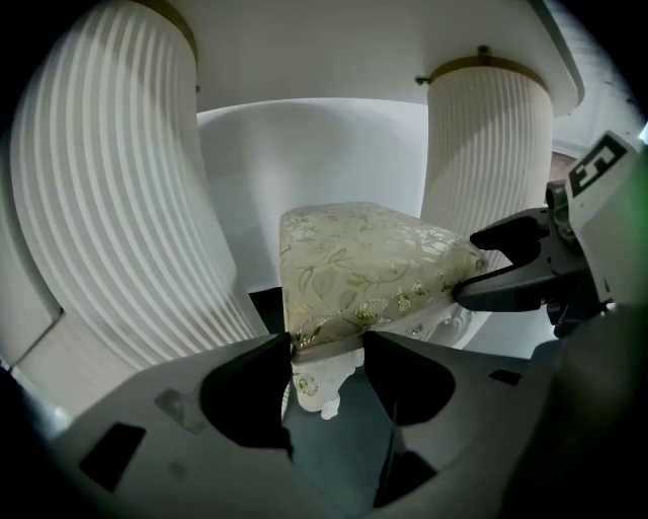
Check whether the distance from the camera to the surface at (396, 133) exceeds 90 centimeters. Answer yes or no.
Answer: No.
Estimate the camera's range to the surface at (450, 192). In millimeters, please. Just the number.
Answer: 223
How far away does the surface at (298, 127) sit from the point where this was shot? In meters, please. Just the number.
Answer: 0.356
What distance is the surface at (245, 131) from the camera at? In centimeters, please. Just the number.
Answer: 32.2
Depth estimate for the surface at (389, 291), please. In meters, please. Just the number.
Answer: 0.099
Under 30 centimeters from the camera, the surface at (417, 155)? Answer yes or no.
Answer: No.
